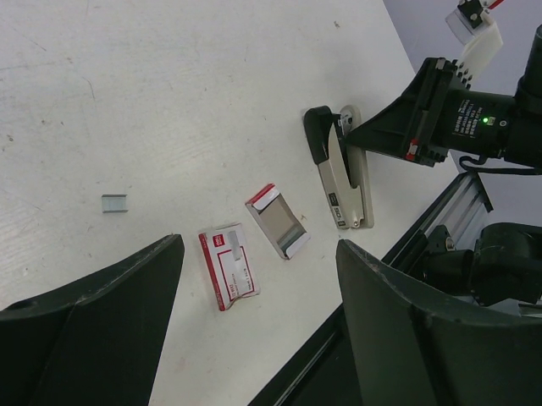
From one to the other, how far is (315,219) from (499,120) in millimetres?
195

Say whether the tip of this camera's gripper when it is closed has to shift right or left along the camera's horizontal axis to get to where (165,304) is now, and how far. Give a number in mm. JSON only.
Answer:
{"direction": "left", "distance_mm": 35}

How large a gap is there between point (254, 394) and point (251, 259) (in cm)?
11.7

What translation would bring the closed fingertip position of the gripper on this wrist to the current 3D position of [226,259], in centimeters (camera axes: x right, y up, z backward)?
(-3.2, -2.8, -13.6)

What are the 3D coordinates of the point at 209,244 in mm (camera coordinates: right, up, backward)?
(-50, -31, -279)

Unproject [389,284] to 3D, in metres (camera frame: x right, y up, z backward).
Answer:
(0.033, -0.021, -0.090)

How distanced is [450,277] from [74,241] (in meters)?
0.429

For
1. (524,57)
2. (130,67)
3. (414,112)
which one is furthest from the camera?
(524,57)

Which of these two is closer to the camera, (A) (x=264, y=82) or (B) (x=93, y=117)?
(B) (x=93, y=117)

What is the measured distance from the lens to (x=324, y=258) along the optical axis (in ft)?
1.217

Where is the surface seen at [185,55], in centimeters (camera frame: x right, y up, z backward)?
(-8.1, 14.5, -31.7)

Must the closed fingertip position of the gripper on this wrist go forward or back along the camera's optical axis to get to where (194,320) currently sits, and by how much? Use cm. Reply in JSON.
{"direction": "forward", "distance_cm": 11.9}

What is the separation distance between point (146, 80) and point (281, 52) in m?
0.184

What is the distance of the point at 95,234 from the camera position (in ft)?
0.784

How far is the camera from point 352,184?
39.0 cm

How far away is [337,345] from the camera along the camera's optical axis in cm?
35.8

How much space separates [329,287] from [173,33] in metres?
0.304

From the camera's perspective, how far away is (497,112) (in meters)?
0.288

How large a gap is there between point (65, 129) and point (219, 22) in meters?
0.203

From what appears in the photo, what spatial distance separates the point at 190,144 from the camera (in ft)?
0.987

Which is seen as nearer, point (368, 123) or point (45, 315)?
point (45, 315)

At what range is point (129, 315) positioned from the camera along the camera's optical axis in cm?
9.7

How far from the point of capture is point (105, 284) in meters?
0.090

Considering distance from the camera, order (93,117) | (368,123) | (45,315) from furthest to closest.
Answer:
(368,123) > (93,117) > (45,315)

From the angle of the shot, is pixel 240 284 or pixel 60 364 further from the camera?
pixel 240 284

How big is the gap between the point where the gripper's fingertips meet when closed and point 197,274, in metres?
0.146

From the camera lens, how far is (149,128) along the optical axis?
0.280 meters
